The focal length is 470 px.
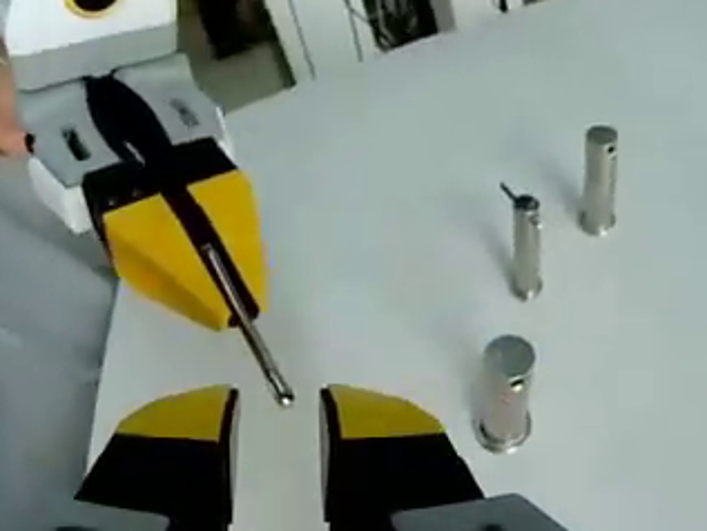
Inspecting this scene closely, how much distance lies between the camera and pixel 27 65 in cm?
13.9

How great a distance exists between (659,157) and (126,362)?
404 millimetres

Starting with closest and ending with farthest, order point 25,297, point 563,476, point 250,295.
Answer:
point 250,295 < point 563,476 < point 25,297

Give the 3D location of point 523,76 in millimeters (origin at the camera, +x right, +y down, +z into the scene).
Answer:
(176, -176, 424)

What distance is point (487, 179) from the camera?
0.333 metres

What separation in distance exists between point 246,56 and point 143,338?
324.2cm

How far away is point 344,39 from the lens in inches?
72.61

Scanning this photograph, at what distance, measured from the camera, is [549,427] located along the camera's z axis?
0.652 feet

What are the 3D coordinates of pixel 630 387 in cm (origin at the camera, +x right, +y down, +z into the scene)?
(13.6, 6.4, 19.7)

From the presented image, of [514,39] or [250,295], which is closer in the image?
[250,295]

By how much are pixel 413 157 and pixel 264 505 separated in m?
0.280

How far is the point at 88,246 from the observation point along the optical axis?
359mm

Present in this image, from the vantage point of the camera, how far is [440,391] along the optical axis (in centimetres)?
23.0

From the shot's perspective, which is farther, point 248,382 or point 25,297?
point 25,297

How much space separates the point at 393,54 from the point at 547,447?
0.488 metres

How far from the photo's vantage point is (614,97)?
35.8cm

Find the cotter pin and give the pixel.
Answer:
(266,360)

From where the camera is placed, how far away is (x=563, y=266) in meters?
0.260
